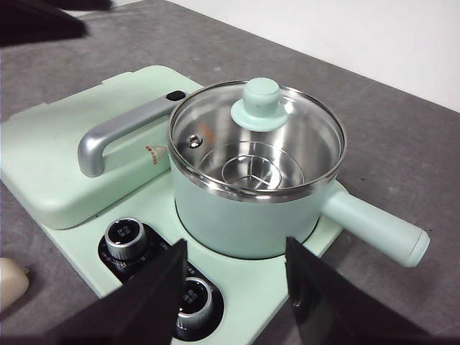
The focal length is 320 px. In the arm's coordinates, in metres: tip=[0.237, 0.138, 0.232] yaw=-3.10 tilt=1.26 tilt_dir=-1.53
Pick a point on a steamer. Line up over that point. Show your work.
Steamer: pixel (259, 165)
Where the gripper would land: below the picture
Error right in the picture ≈ 0.023 m
Error up in the picture ≈ 0.169 m
Picture right, in the arm's axes = (cos(yaw), sin(yaw)) = (cos(-3.10), sin(-3.10)) = (-0.999, -0.042)
Picture up, in the arm's axes = (-sin(yaw), cos(yaw)) = (0.042, -0.999)
Move = error right × picture right + error up × picture up = 0.023 × (-0.999, -0.042) + 0.169 × (0.042, -0.999) = (-0.016, -0.170) m
Goal = tip + move = (0.237, 0.138) + (-0.016, -0.170) = (0.221, -0.032) m
Distance to move = √((-0.016)² + (-0.170)²) = 0.171 m
Already lined up (within 0.02 m)? 0.171 ≥ 0.02, so no
